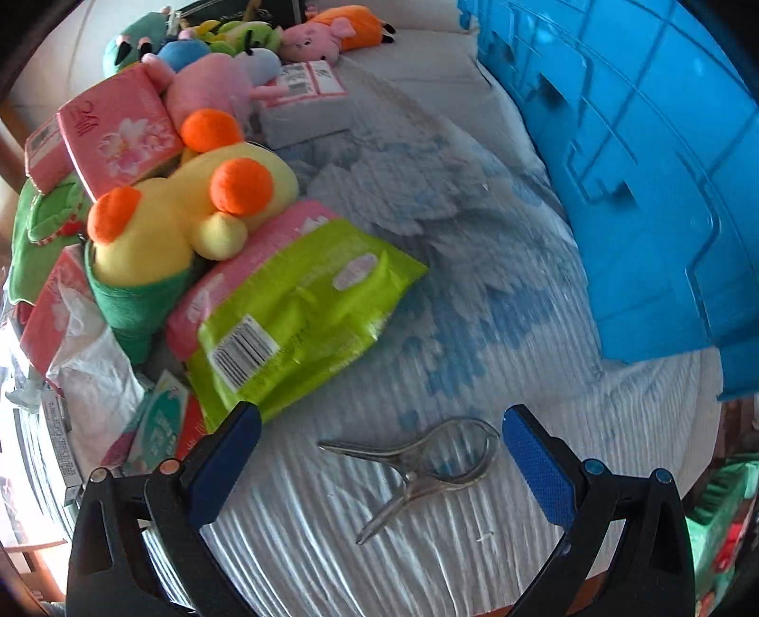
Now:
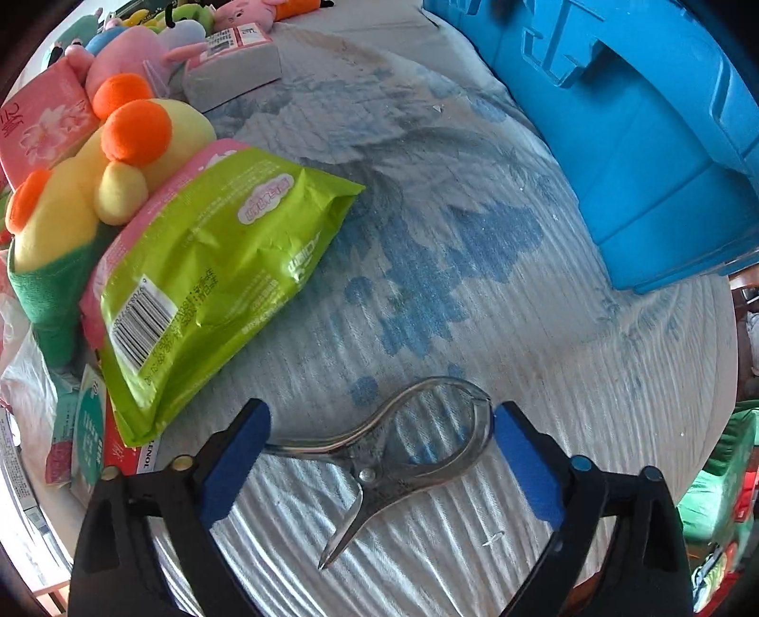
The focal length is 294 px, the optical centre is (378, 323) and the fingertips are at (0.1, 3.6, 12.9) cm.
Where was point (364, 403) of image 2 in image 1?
[408, 429]
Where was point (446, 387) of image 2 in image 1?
[466, 424]
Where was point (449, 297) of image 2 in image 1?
[476, 358]
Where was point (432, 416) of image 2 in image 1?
[454, 443]
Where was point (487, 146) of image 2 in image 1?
[521, 230]
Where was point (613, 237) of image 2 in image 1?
[610, 318]
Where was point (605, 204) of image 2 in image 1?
[609, 289]
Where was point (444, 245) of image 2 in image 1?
[477, 316]
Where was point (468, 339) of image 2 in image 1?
[486, 390]
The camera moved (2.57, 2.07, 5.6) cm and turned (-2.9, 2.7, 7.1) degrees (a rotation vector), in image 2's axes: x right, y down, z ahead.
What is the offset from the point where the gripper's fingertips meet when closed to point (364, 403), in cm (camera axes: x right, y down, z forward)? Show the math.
Same point in image 1: (408, 429)
Lens distortion: too large to triangulate
Depth ~ 13.7 cm
Right of the camera = (x - centre x) * depth / focal length = (364 - 378) * 13.7 / 294 = -0.7 cm
Down from the camera = (y - centre y) * depth / focal length = (403 - 323) * 13.7 / 294 = 3.7 cm
Offset = (right, down, depth) - fingertips = (-0.7, 3.7, 13.7) - (0.1, 3.6, 12.9) = (-0.8, 0.1, 0.8) cm
Between the fingers? maybe
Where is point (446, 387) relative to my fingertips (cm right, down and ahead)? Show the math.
Same point in image 1: (466, 424)
Lens distortion: too large to triangulate
Depth ~ 13.8 cm
Right of the camera ~ 3.3 cm
Down from the camera ~ 3.2 cm
Offset = (right, down, depth) - fingertips = (3.3, 3.2, 13.8) - (0.1, 3.6, 12.9) = (3.2, -0.4, 0.9) cm
Between the fingers? maybe
